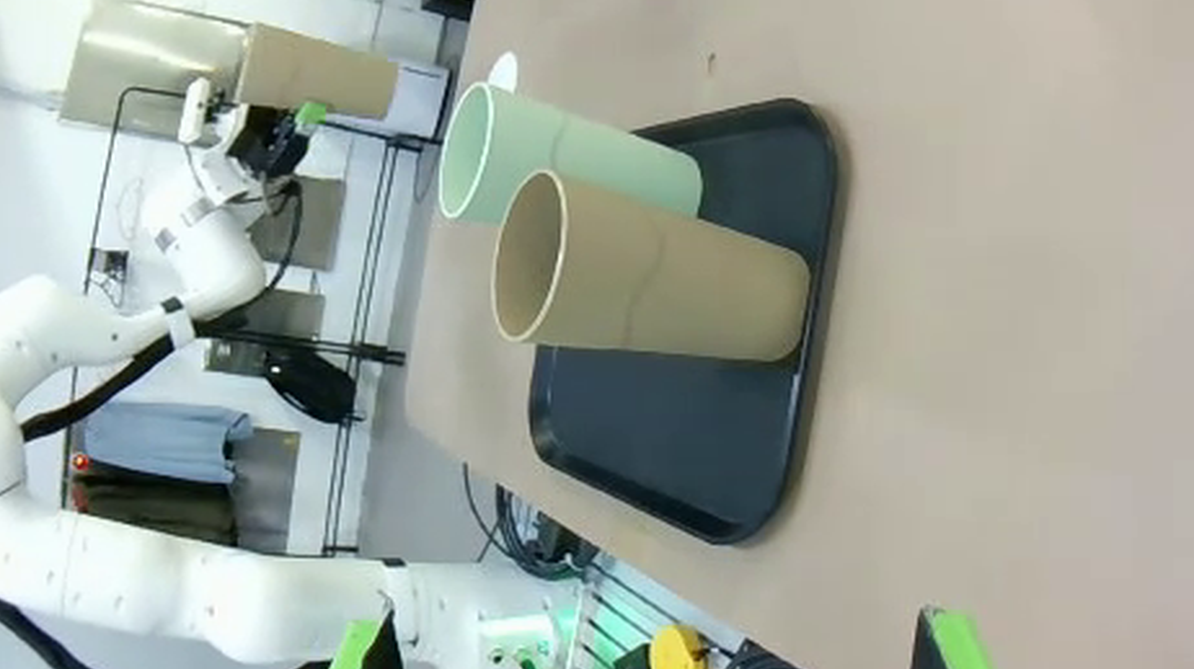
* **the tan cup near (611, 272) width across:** 70 mm
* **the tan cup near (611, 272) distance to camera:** 430 mm
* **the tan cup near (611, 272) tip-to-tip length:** 168 mm
